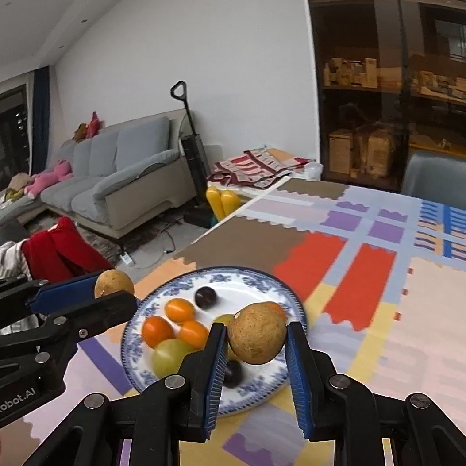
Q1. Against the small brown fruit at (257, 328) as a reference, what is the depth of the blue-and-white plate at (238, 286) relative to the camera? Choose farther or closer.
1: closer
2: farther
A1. 2

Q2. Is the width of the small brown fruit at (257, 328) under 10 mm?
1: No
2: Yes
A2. 1

